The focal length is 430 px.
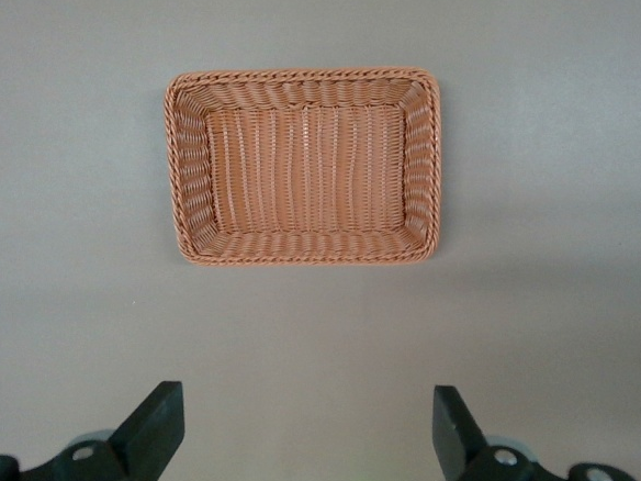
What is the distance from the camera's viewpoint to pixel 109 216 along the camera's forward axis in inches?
24.69

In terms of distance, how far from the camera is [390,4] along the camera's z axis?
21.98 inches

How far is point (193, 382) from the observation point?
663mm

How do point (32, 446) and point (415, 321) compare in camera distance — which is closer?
point (415, 321)

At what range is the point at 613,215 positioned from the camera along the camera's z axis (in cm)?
58.5

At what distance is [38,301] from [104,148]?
0.257 metres

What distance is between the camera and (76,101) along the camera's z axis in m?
0.602

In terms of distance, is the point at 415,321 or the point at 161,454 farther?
the point at 415,321

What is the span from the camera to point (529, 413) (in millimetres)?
640

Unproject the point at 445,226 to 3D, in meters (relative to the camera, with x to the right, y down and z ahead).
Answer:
(0.178, -0.020, 0.601)

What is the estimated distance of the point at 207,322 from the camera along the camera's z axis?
0.646 m

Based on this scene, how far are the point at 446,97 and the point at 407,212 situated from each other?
164mm

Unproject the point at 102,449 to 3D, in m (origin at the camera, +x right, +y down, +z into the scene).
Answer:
(-0.057, 0.054, 0.111)

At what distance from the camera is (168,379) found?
2.180 ft

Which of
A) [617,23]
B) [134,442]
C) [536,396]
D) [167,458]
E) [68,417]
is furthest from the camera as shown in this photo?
[68,417]

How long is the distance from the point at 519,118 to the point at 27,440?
2.957 feet

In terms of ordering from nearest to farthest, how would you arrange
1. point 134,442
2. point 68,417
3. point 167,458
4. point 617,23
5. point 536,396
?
point 134,442 → point 167,458 → point 617,23 → point 536,396 → point 68,417

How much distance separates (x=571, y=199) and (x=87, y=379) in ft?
2.545

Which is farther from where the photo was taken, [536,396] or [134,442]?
[536,396]

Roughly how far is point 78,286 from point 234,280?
237 mm

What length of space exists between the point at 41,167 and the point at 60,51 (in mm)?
163

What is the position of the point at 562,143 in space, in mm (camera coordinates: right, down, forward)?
(334, -134, 574)

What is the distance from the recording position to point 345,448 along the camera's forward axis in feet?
2.188
